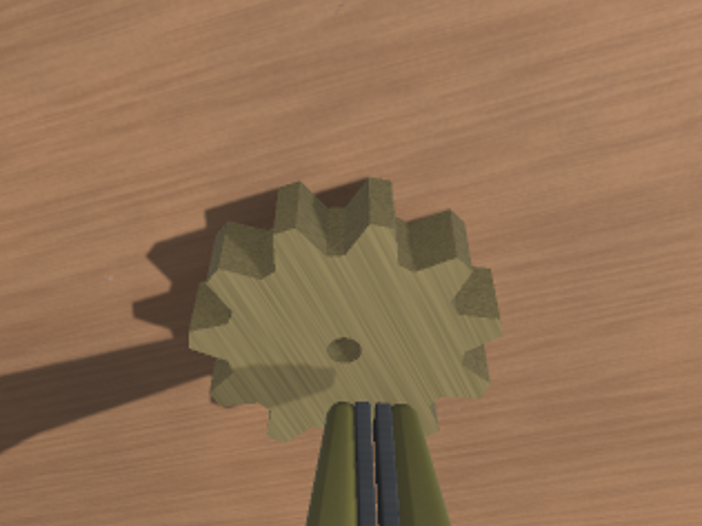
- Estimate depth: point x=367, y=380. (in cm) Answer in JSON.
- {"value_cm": 14.6}
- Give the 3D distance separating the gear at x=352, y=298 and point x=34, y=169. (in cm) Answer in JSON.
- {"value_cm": 5.4}
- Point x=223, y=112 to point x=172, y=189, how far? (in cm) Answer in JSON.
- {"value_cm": 1.7}
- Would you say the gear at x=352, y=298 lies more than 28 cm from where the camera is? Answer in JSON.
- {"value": false}
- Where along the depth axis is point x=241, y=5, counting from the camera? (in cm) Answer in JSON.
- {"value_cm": 12.0}
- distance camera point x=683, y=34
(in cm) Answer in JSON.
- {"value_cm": 12.3}
